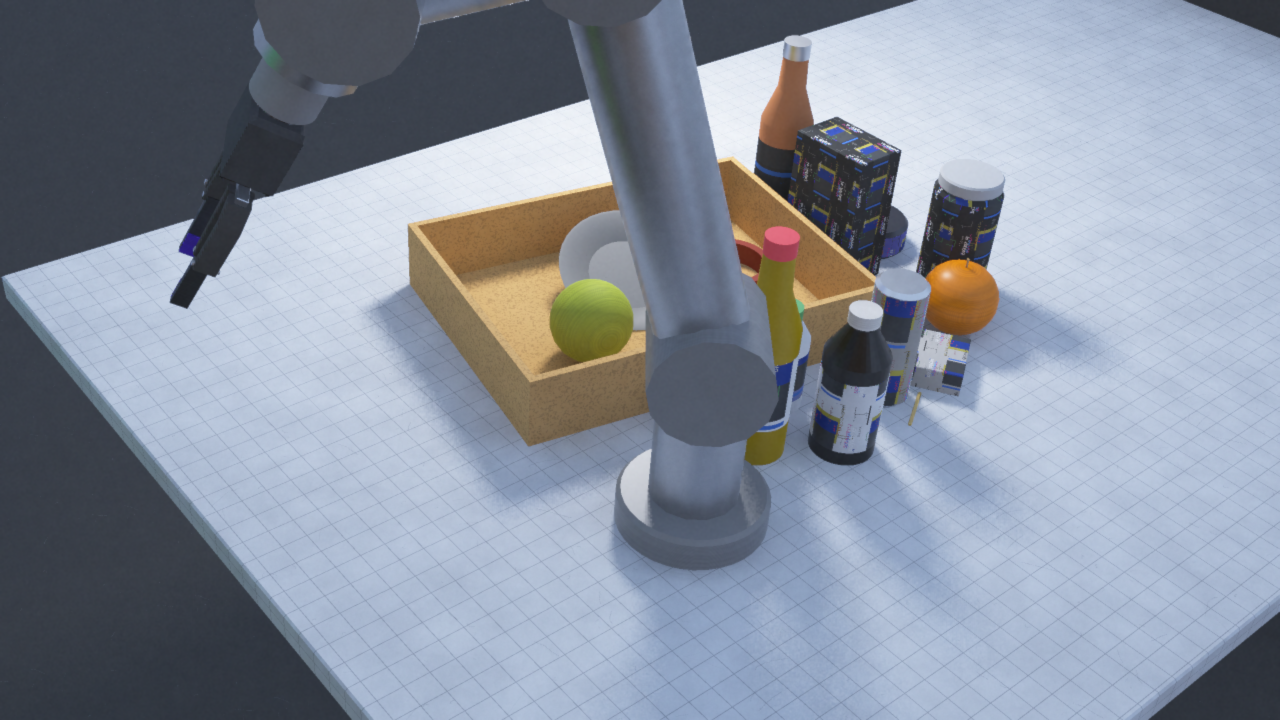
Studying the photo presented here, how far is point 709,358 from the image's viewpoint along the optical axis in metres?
1.105

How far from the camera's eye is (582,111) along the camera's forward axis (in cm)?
190.9

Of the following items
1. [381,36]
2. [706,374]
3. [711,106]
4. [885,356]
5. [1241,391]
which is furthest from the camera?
[711,106]

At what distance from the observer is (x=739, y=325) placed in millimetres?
1123

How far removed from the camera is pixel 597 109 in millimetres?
1021

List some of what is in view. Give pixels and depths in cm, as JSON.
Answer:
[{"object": "box", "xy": [940, 362], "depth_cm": 145.4}, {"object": "jar", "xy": [962, 214], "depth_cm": 152.1}]

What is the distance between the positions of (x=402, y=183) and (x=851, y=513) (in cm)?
72.6

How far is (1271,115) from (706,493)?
4.148 ft

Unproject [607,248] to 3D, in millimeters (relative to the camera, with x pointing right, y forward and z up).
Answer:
(-35, 1559, 120)

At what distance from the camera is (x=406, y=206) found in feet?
5.518

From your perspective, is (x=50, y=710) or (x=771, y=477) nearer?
(x=771, y=477)

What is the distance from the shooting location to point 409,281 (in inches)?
60.99

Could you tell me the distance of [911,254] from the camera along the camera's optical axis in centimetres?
166.9

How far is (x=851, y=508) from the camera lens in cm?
130.3

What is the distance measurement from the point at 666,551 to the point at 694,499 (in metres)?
0.050

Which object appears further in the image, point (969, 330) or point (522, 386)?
point (969, 330)

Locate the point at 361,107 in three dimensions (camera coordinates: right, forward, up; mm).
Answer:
(-688, 3573, 624)

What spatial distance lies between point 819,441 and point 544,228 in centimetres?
42.5
